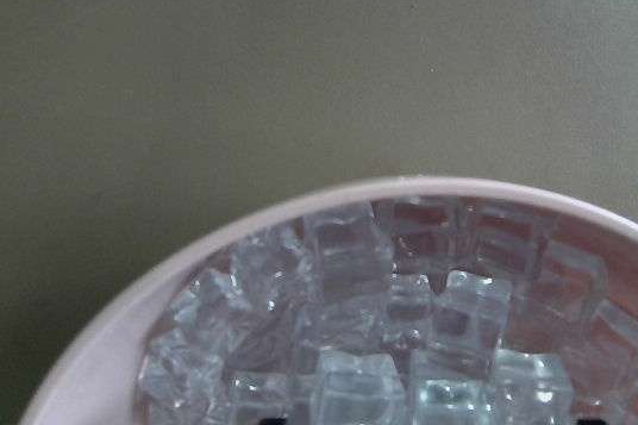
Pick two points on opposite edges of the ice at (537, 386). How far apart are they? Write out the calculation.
Real size ≈ 2.4 cm
Endpoints: (494, 386), (571, 386)
Apparent size = 571 − 494 = 77 px
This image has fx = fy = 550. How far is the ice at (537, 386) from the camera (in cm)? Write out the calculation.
Depth = focal length × real size / apparent size = 550 × 2.4 / 77 = 17.1 cm
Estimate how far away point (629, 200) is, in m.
0.224
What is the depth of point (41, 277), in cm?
21.5
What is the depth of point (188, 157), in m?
0.211
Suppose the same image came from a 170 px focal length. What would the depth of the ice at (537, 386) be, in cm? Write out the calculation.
Depth = focal length × real size / apparent size = 170 × 2.4 / 77 = 5.3 cm
